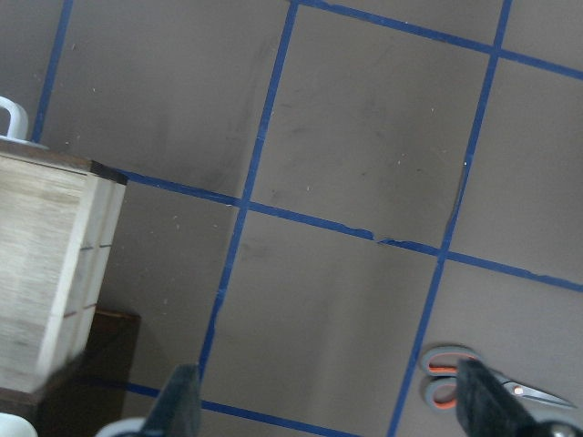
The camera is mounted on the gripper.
[request] To switch this shot from landscape to portrait, suppose you rotate it a quarter turn to the left, counterclockwise. Would the handle located at (19, 117) then sit below or above the scissors located at (446, 372)?
[reply] below
[request] On which side of the handle located at (19, 117), right or left as the camera sees it, should a brace go so it doesn't tip when the gripper pushes it sideways?
[reply] left
